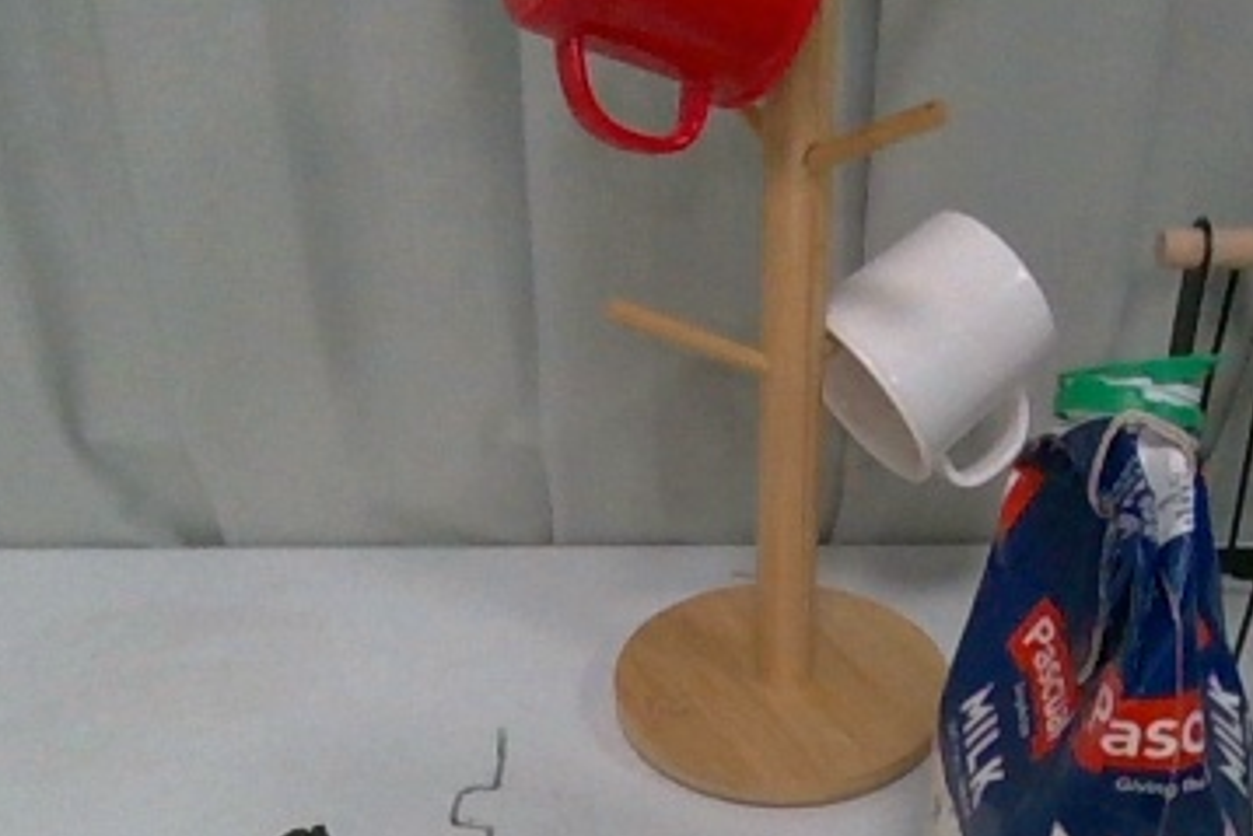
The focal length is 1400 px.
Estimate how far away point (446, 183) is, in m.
0.503
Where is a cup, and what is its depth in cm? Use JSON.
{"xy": [939, 334], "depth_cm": 44.7}
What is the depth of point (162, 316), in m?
0.524
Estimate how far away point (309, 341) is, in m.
0.535
